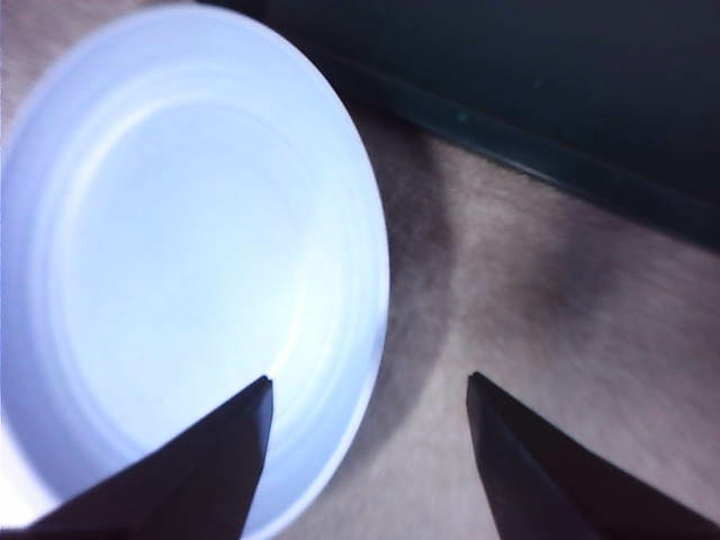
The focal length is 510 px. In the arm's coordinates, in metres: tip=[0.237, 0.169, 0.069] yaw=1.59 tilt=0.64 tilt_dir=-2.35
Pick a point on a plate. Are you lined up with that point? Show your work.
Plate: at (196, 239)
Where the gripper would land if lowered straight down: (437, 369)
Error right in the picture ≈ -0.100 m
Error up in the picture ≈ 0.046 m
Picture right, in the arm's axes = (cos(yaw), sin(yaw)) = (cos(1.59), sin(1.59)) = (-0.019, 1.000)
Picture up, in the arm's axes = (-sin(yaw), cos(yaw)) = (-1.000, -0.019)
Move = error right × picture right + error up × picture up = -0.100 × (-0.019, 1.000) + 0.046 × (-1.000, -0.019) = (-0.044, -0.101) m
Target = tip + move = (0.237, 0.169) + (-0.044, -0.101) = (0.193, 0.068) m
Length of the move = √((-0.044)² + (-0.101)²) = 0.110 m
Lined up (within 0.02 m)? 0.110 ≥ 0.02, so no
